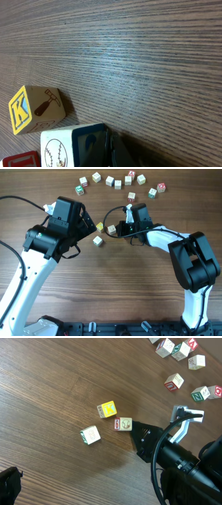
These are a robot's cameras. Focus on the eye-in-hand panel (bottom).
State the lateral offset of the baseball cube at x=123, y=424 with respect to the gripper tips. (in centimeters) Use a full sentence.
The TCP must translate sideways to align with the baseball cube at x=123, y=424, by 6.7 centimeters right.
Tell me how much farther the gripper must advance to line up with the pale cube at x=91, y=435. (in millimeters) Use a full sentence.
Projected onto the approach axis, the distance from the fingertips to the pale cube at x=91, y=435 comes to 193 millimeters.
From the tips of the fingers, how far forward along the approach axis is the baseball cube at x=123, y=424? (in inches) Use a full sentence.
Ignoring sideways offset, the baseball cube at x=123, y=424 is ahead of the fingertips along the tool axis by 8.9 inches.
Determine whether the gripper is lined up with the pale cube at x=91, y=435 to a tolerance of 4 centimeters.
no
